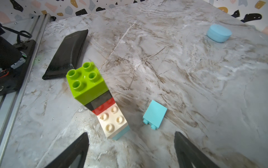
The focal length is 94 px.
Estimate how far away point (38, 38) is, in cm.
34.9
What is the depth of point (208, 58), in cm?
25.3
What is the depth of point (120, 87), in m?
0.224
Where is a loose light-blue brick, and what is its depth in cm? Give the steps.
Position in the image: (154, 114)
Opposite edges: (149, 124), (160, 104)
Span in pixels = √((160 - 149)² + (124 - 104)²) = 23 px
Actual span ≈ 4.1 cm
Distance = focal length · actual span / span in pixels = 94 · 4.1 / 23 = 16.8 cm
